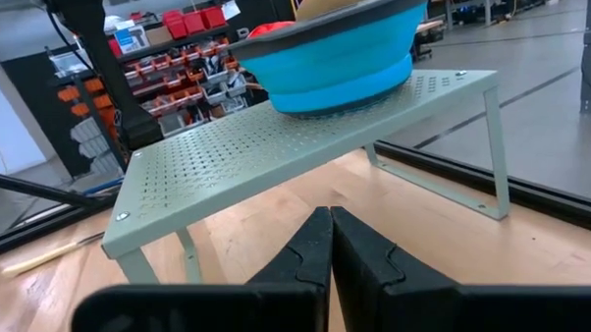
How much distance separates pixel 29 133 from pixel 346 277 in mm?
5629

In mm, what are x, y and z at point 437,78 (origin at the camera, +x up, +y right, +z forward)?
(82, 132, 295)

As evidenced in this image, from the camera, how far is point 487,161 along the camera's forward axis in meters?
2.074

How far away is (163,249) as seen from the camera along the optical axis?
18.46 inches

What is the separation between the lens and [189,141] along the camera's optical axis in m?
0.351

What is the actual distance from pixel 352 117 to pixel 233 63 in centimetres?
248.6

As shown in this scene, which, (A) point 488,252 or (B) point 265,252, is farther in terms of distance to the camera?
(B) point 265,252

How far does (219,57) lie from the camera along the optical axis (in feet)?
8.132

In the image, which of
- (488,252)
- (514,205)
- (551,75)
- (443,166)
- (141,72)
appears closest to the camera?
(488,252)

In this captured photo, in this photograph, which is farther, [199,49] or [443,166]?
[199,49]

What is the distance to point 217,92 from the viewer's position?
2.541 m

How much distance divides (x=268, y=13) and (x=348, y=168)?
5.334m

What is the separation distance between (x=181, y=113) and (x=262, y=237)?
93.45 inches

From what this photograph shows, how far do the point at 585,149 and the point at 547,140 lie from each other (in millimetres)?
232

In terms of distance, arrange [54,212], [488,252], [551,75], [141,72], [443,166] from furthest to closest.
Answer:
[551,75] > [141,72] > [54,212] > [443,166] > [488,252]

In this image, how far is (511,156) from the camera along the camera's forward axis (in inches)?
80.50

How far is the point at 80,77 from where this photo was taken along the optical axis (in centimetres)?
257.0

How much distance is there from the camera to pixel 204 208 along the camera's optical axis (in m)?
0.202

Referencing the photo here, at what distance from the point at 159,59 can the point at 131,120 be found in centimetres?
199.2

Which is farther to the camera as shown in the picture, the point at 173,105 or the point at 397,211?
the point at 173,105

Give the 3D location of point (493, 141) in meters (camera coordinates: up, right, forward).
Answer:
(0.022, 0.182, 0.289)

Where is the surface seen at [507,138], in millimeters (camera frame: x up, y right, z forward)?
(203, 1538, 2282)

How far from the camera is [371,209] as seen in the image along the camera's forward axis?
15.92 inches
